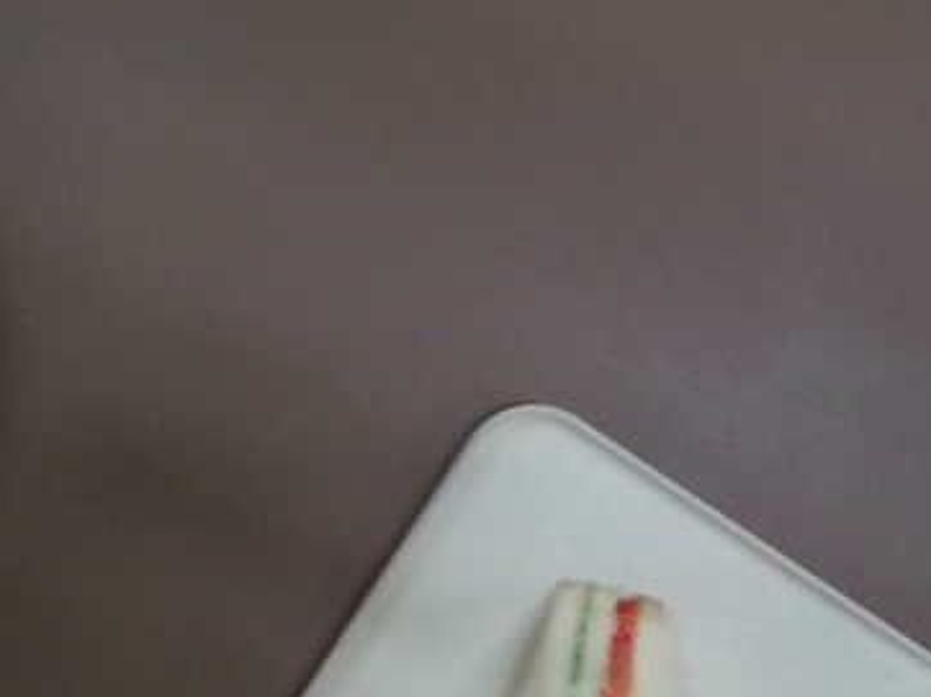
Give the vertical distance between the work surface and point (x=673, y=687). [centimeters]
0.0 cm

